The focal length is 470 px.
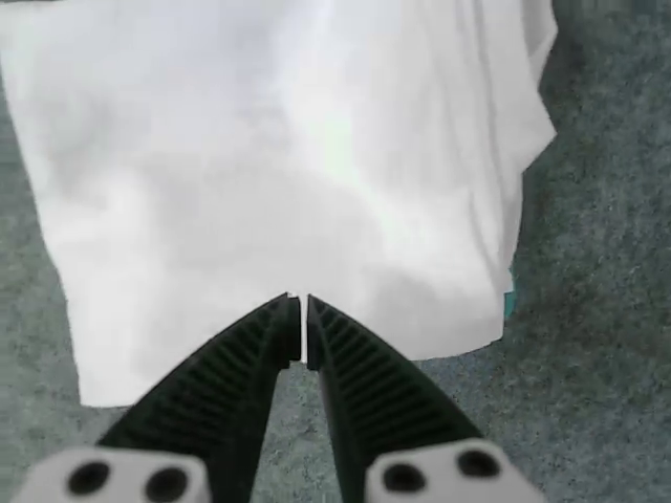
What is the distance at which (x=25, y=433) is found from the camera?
0.238 metres

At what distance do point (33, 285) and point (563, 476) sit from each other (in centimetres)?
26.9

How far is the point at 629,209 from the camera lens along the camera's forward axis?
0.647 feet

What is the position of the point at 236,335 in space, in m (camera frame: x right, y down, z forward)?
(-0.022, 0.021, 0.112)

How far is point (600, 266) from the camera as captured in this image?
205mm

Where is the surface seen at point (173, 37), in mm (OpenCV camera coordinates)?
(-55, -73, 168)

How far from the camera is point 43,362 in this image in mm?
225

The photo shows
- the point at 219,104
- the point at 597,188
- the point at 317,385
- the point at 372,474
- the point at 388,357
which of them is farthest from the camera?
the point at 317,385

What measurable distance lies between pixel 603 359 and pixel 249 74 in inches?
7.75

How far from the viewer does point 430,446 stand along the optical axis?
0.081 m

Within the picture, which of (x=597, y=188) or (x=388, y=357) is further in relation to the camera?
(x=597, y=188)

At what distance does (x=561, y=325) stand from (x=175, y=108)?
0.607 ft

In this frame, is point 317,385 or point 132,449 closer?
point 132,449

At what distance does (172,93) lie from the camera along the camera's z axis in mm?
171

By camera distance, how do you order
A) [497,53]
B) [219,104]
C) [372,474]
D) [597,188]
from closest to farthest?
[372,474], [497,53], [219,104], [597,188]

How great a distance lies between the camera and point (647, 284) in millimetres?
207

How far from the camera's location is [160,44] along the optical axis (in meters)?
0.168

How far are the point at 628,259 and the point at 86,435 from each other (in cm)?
26.5

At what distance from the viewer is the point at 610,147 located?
0.622 ft

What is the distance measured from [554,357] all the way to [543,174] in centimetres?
8.6

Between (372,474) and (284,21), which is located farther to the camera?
(284,21)

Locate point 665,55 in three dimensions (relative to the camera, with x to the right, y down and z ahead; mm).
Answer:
(126, -72, 179)

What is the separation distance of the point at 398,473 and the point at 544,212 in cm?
15.4
